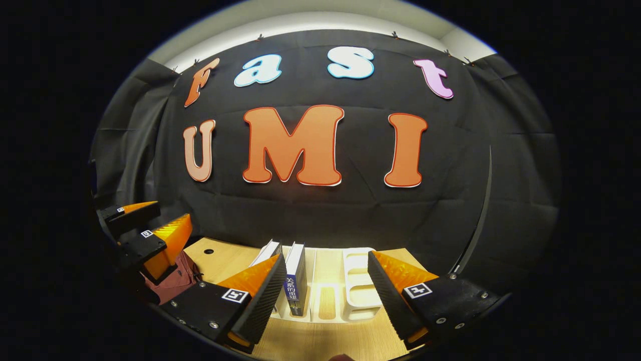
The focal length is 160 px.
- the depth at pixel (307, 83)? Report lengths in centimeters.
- I'd say 46 cm.
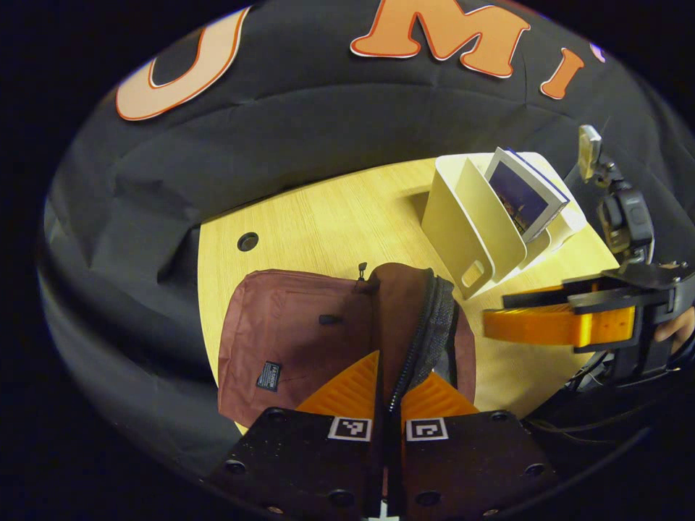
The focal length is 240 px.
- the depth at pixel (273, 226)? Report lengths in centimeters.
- I'd say 54 cm.
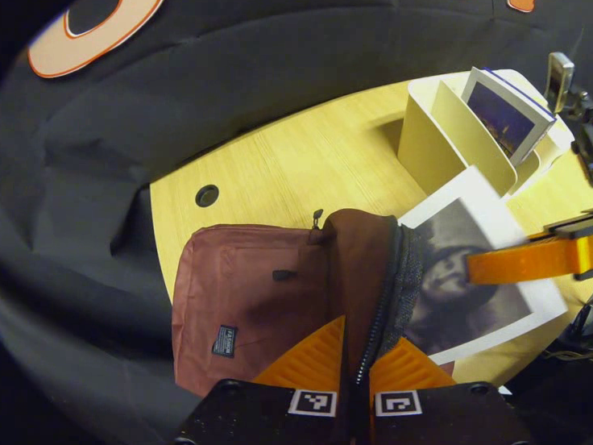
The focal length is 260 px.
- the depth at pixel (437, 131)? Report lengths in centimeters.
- I'd say 31 cm.
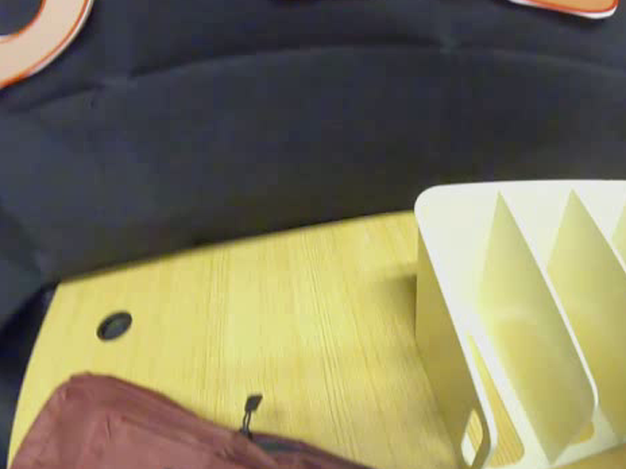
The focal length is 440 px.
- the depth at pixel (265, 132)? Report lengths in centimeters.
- I'd say 49 cm.
